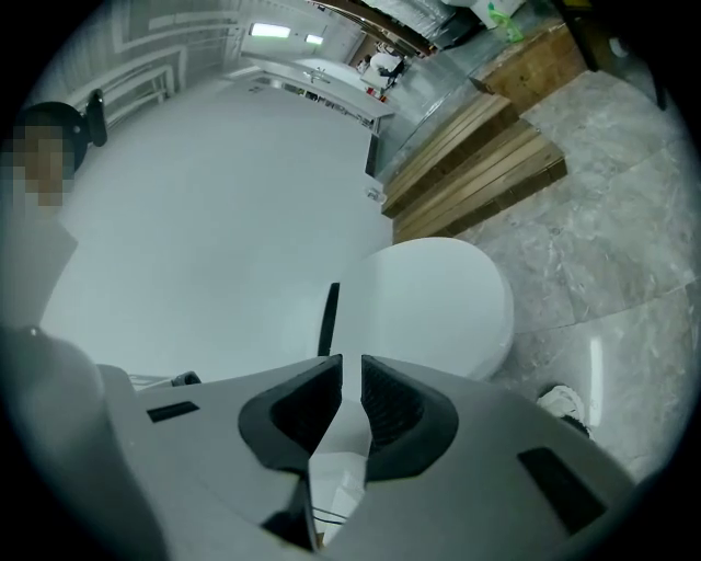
[request] Length of the straight line joining the spot at pixel (239, 252) and the spot at pixel (243, 315)?
[1] 598 millimetres
[2] 1310 millimetres
[3] 273 millimetres
[reply] [3]
[request] Length of the straight line joining the spot at pixel (262, 203) and the spot at pixel (285, 232)?
[1] 210 millimetres
[2] 145 millimetres
[reply] [1]
[request] Length of the straight line joining the spot at pixel (273, 266) and the spot at pixel (431, 135)?
[1] 1234 millimetres
[2] 730 millimetres
[reply] [1]
[request] Is the distance from the camera to the spot at pixel (243, 315) smaller than the distance from the camera to the spot at pixel (431, 135)?
[1] No
[2] Yes
[reply] [2]
[request] Is it the spot at pixel (273, 266) or the spot at pixel (347, 311) that's closer to the camera?
[1] the spot at pixel (347, 311)
[2] the spot at pixel (273, 266)
[reply] [1]
[request] I want to know how far the spot at pixel (262, 203) is from the camera.
[1] 755 millimetres
[2] 1435 millimetres
[reply] [1]
[request] Where along the depth axis is the spot at pixel (239, 252), counting from the camera?
[1] 2919 millimetres
[2] 646 millimetres
[3] 304 millimetres
[4] 1373 millimetres
[reply] [2]
